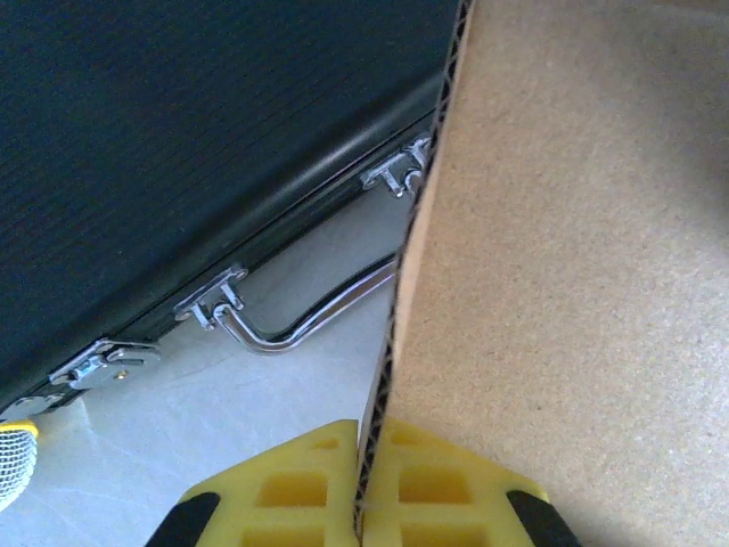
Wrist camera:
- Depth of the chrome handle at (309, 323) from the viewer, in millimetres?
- 196 millimetres
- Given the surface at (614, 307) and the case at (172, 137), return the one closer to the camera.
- The surface at (614, 307)
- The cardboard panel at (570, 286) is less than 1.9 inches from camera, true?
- Nope
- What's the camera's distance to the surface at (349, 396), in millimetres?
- 198 millimetres
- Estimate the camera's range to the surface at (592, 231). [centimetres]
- 11.0 centimetres
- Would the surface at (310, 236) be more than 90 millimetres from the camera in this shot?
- Yep
